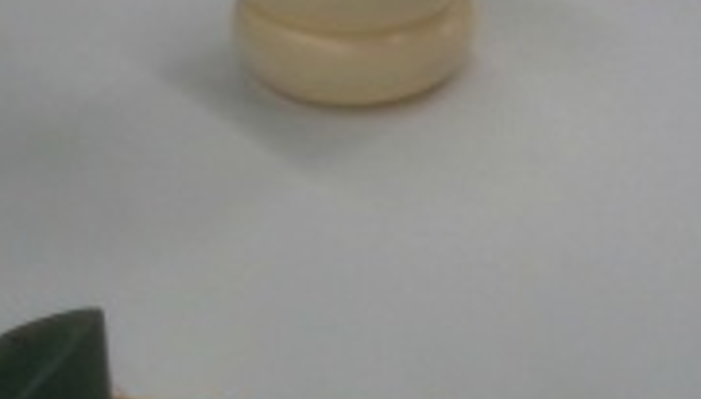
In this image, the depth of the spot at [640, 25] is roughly 401 millimetres.
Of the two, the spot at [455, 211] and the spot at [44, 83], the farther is the spot at [44, 83].
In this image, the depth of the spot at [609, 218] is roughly 290 millimetres.
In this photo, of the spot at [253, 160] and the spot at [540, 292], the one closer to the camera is the spot at [540, 292].
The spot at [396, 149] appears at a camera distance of 326 millimetres.
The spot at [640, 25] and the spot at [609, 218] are 148 millimetres apart.
